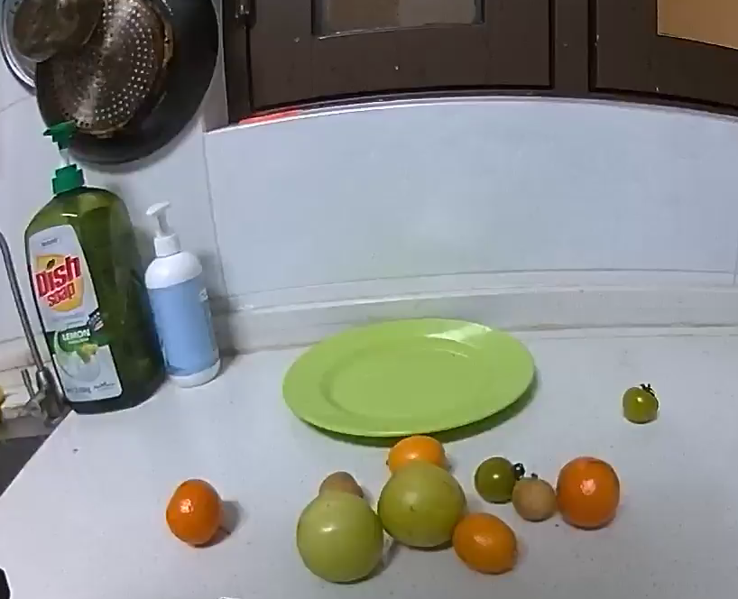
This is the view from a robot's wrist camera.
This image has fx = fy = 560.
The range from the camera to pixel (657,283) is 558 mm.
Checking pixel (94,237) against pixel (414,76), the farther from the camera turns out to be pixel (414,76).
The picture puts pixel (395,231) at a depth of 579 mm.
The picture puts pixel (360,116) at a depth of 544 mm.
